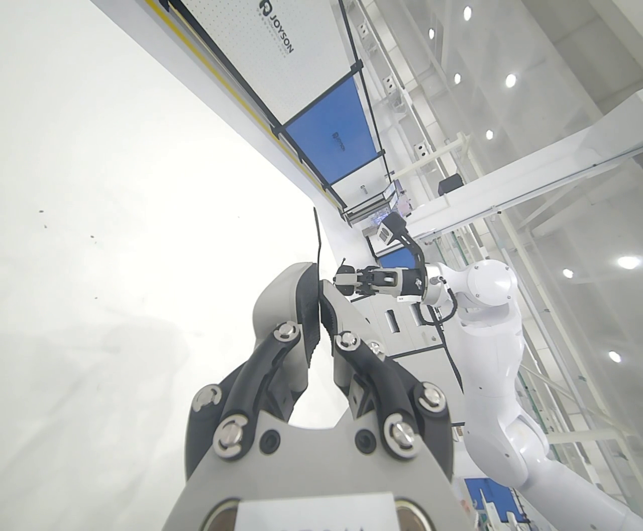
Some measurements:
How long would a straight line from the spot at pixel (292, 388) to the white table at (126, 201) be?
0.233 metres
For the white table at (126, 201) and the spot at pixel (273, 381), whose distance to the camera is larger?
The white table at (126, 201)
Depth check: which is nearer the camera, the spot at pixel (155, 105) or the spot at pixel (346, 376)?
The spot at pixel (346, 376)
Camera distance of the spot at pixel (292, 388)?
0.096 metres
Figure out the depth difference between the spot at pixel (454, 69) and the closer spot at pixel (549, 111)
1.028 metres
